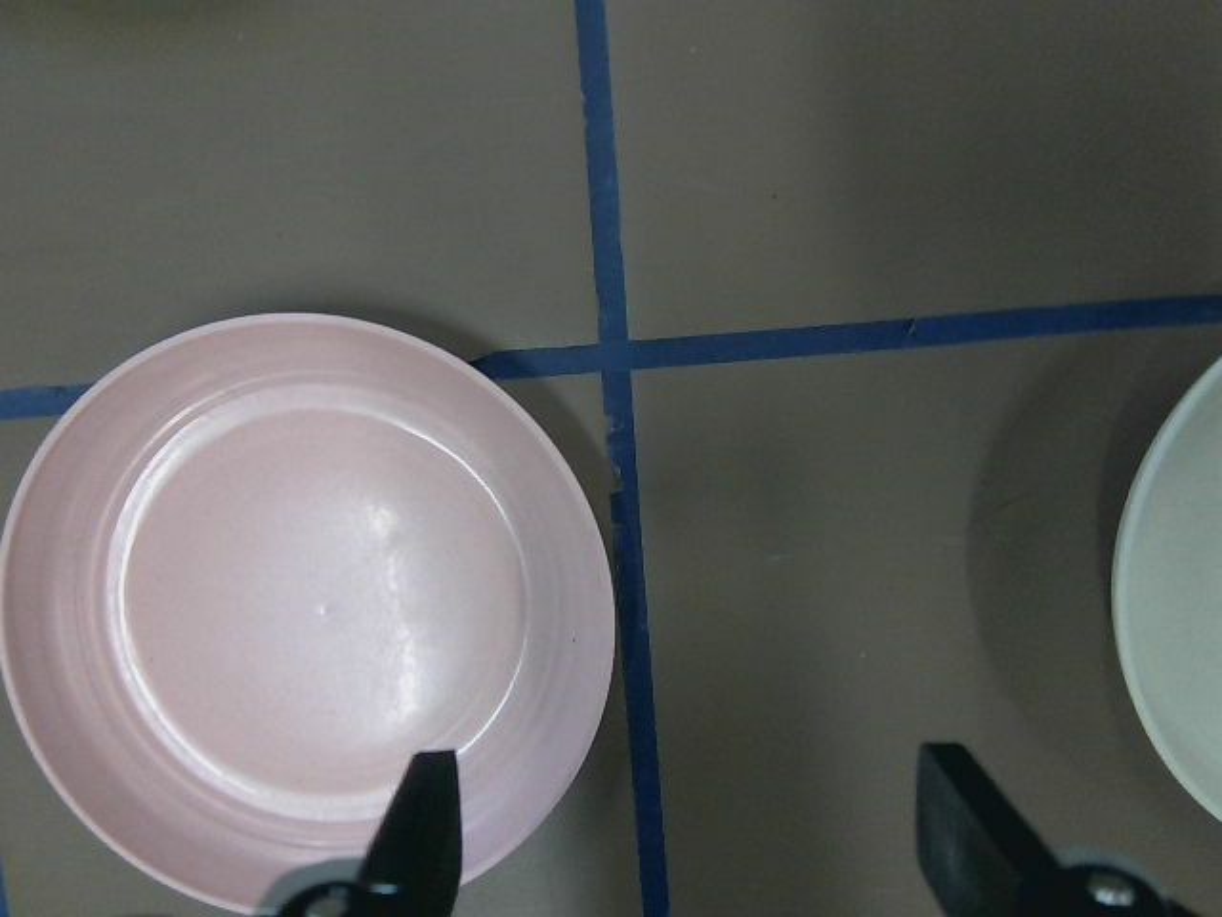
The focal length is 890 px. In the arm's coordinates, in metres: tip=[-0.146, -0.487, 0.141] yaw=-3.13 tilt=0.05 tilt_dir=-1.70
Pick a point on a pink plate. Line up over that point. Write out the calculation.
Pink plate: pixel (302, 558)
Going straight down, the gripper lands at: (652, 596)
Offset right in the picture ≈ -0.121 m
Offset up in the picture ≈ 0.016 m
Picture right, in the arm's axes = (cos(yaw), sin(yaw)) = (cos(-3.13), sin(-3.13)) = (-1.000, -0.012)
Picture up, in the arm's axes = (-sin(yaw), cos(yaw)) = (0.012, -1.000)
Move = offset right * picture right + offset up * picture up = -0.121 * (-1.000, -0.012) + 0.016 * (0.012, -1.000) = (0.121, -0.015) m
Goal = tip + move = (-0.146, -0.487) + (0.121, -0.015) = (-0.025, -0.502) m
Distance to move = sqrt(0.121^2 + (-0.015)^2) = 0.122 m
Lined up before moving (within 0.02 m)? 0.122 >= 0.02, so no
